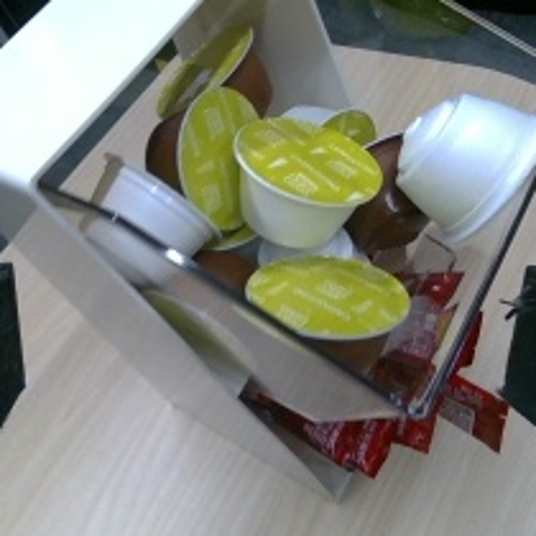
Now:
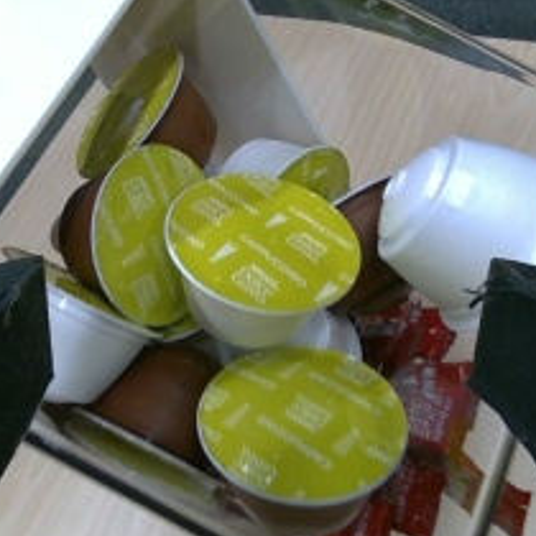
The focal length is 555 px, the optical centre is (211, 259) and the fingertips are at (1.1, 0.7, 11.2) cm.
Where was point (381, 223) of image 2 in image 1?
[399, 158]
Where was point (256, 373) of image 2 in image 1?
[292, 267]
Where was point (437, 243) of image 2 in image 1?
[439, 166]
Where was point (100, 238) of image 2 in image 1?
[184, 147]
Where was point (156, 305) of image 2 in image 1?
[218, 211]
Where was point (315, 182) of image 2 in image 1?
[349, 136]
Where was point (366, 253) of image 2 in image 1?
[386, 181]
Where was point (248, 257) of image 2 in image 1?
[296, 168]
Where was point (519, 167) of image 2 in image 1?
[508, 115]
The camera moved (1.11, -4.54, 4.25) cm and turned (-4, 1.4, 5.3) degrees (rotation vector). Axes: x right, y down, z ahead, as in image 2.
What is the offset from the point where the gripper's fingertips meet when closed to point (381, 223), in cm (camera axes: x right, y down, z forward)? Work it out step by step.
Same point in image 1: (399, 158)
Lens distortion: small
With the camera's turn undone = (399, 158) rotated by (4, -1.4, -5.3) degrees = (375, 102)
Shift in y = 102 − 223 = -121 px
Pixels from centre = 102 − 259 = -157 px
Depth = (focal length × move down − pixels from centre × move ahead) / shift = (555 × (-4.54) − (-157) × 4.25) / (-121) = (-2519.7 − (-667.25)) / (-121) = -1852.45 / (-121) = 15.3 cm
Right of the camera = (x − centre x) × depth / focal length = (381 − 211) × 15.3 / 555 = 4.7 cm
Down from the camera = (y − centre y) × depth / focal length = (223 − 259) × 15.3 / 555 = -1.0 cm
From the fingertips = (right, down, depth) − fingertips = (4.7, -1.0, 15.3) − (1.1, 0.7, 11.2) = (3.6, -1.7, 4.1) cm
Between the fingers? no
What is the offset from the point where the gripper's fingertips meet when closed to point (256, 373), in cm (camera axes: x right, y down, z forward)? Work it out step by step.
Same point in image 1: (292, 267)
Lens distortion: small
With the camera's turn undone = (292, 267) rotated by (4, -1.4, -5.3) degrees = (277, 221)
Shift in y = 221 − 373 = -152 px
Pixels from centre = 221 − 259 = -38 px
Depth = (focal length × move down − pixels from centre × move ahead) / shift = (555 × (-4.54) − (-38) × 4.25) / (-152) = (-2519.7 − (-161.5)) / (-152) = -2358.2 / (-152) = 15.5 cm
Right of the camera = (x − centre x) × depth / focal length = (256 − 211) × 15.5 / 555 = 1.3 cm
Down from the camera = (y − centre y) × depth / focal length = (373 − 259) × 15.5 / 555 = 3.2 cm
From the fingertips = (right, down, depth) − fingertips = (1.3, 3.2, 15.5) − (1.1, 0.7, 11.2) = (0.2, 2.5, 4.3) cm
Between the fingers? no
